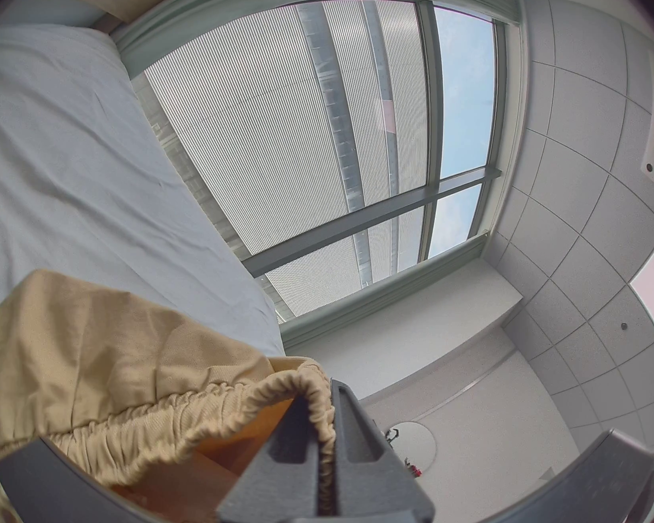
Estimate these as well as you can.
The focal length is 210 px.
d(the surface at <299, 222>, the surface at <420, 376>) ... 2.0 meters
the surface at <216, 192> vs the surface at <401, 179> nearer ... the surface at <216, 192>
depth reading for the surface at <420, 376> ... 2.0 meters
